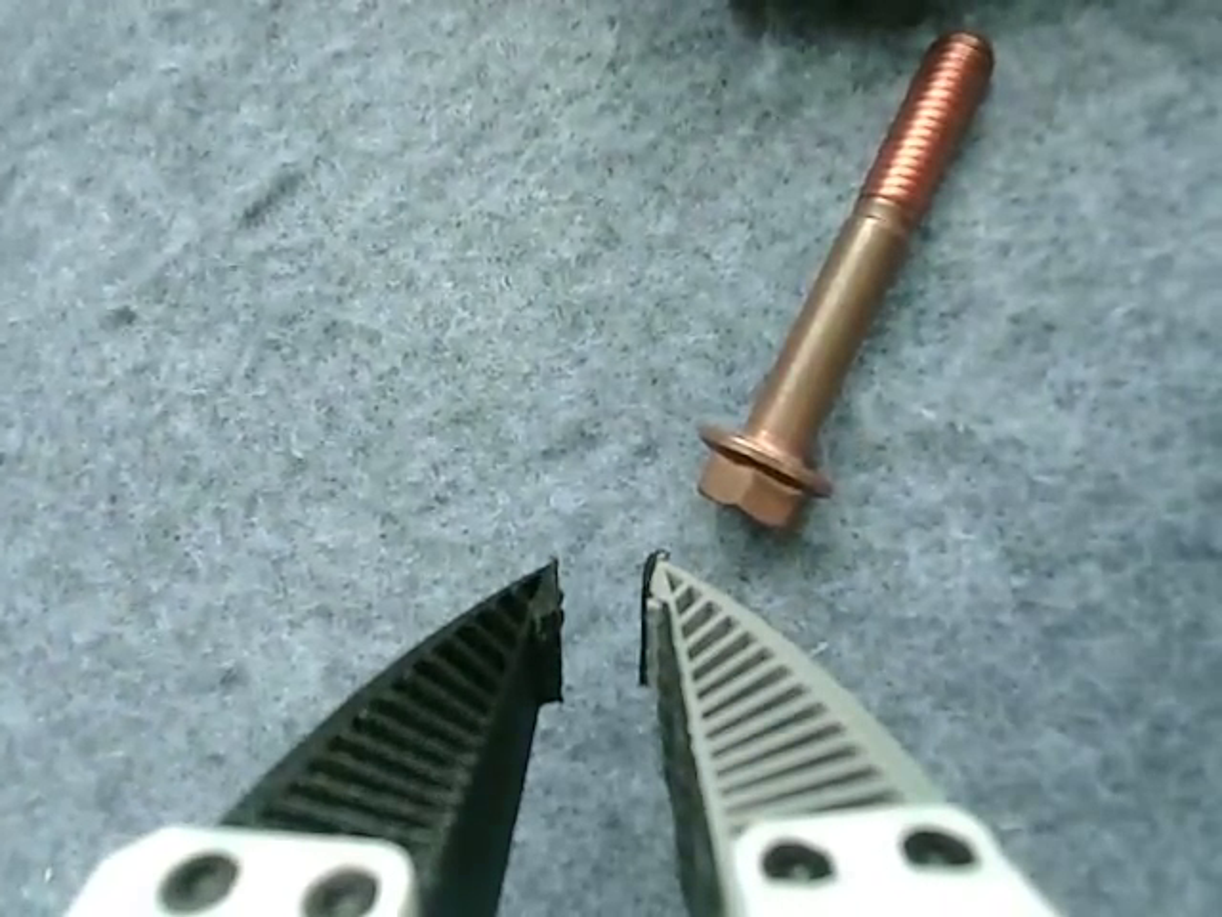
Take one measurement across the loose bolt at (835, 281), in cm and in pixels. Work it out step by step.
Actual size: about 7.2 cm
Endpoints: (744, 510), (927, 50)
Size in pixels = sqrt((927 - 744)^2 + (510 - 50)^2) = 495 px
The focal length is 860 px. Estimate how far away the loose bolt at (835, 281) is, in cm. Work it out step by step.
Distance from the camera = focal length * actual size / size in pixels = 860 * 7.2 / 495 = 12.5 cm
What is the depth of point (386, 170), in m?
0.15
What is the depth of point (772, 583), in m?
0.13
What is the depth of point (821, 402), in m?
0.12
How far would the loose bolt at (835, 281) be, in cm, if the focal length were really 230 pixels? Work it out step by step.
Distance from the camera = focal length * actual size / size in pixels = 230 * 7.2 / 495 = 3.3 cm
